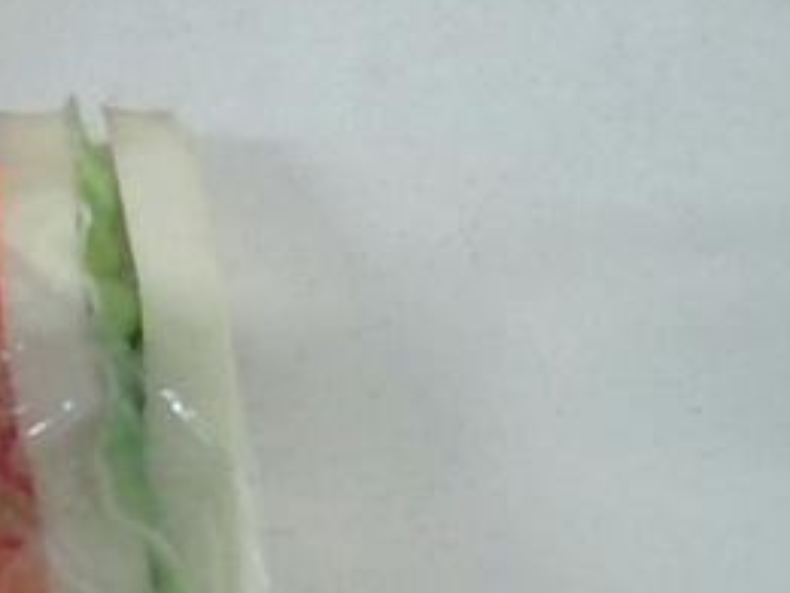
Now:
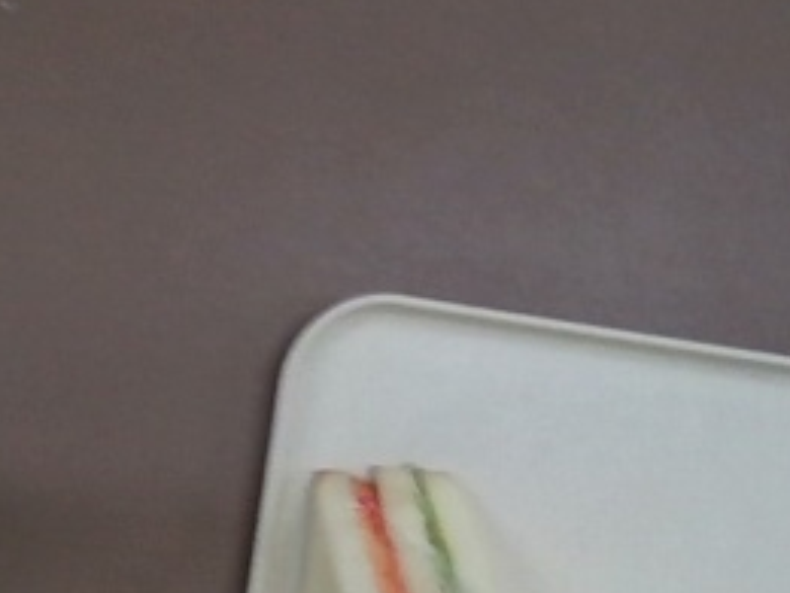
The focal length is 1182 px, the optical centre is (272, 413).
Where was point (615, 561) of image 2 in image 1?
[540, 280]
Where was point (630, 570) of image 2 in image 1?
[571, 294]
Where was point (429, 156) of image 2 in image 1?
out of view
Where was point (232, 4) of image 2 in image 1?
out of view
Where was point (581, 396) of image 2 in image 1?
out of view
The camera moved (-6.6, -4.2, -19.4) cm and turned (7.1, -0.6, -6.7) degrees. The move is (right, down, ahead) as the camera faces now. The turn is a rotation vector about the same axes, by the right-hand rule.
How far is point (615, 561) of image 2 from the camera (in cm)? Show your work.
In image 1: (540, 280)
Lens distortion: small
Without the rotation = (540, 280) rotated by (-7.1, 0.6, 6.7) degrees = (557, 459)
Parallax in y = 459 - 561 = -102 px
Pixels from centre = 459 - 413 = 46 px
Depth = (focal length * move down - pixels from centre * move ahead) / parallax = (1182 * (-4.2) - 46 * (-19.4)) / (-102) = (-4964.4 - (-892.4)) / (-102) = -4072 / (-102) = 39.9 cm
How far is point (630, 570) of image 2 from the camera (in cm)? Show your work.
In image 1: (571, 294)
Lens distortion: small
Without the rotation = (571, 294) rotated by (-7.1, 0.6, 6.7) degrees = (587, 477)
Parallax in y = 477 - 570 = -93 px
Pixels from centre = 477 - 413 = 64 px
Depth = (focal length * move down - pixels from centre * move ahead) / parallax = (1182 * (-4.2) - 64 * (-19.4)) / (-93) = (-4964.4 - (-1241.6)) / (-93) = -3722.8 / (-93) = 40.0 cm
